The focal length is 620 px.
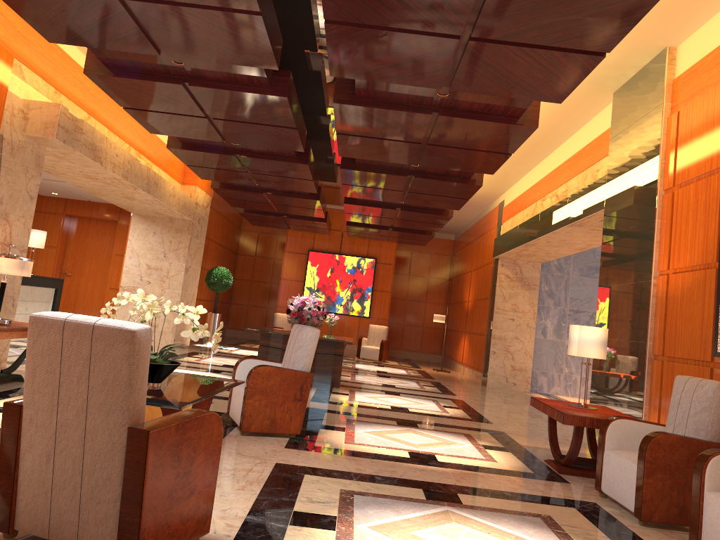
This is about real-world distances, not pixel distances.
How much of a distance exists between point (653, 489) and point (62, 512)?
11.2 ft

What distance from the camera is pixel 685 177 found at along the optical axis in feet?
18.7

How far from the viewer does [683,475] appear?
3978 millimetres

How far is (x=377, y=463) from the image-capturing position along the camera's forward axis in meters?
4.84

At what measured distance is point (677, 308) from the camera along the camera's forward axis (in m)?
5.57

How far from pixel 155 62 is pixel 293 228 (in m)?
10.8

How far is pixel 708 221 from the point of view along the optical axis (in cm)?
524

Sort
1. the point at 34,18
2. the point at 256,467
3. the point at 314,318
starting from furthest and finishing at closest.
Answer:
the point at 314,318 → the point at 34,18 → the point at 256,467

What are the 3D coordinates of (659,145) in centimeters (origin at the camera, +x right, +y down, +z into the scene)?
(298, -99, 619)

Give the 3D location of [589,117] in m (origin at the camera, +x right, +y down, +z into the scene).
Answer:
(3.14, -1.74, 8.52)

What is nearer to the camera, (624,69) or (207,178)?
(624,69)

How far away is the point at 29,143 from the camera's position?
7411mm

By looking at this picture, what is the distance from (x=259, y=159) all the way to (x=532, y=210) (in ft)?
16.2

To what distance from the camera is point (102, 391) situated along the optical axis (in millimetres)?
2434

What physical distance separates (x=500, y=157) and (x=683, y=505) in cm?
470

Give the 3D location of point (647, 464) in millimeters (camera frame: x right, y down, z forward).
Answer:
(1835, 1401, 3981)

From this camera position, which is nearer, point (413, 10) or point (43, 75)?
point (413, 10)

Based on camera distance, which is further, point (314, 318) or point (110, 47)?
point (314, 318)

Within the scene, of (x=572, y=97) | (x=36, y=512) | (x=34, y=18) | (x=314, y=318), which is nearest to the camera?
(x=36, y=512)

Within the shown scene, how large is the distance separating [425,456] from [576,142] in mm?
5696

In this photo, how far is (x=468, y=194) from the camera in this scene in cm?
1007

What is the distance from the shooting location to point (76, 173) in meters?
9.40

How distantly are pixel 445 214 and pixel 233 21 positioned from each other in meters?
7.90
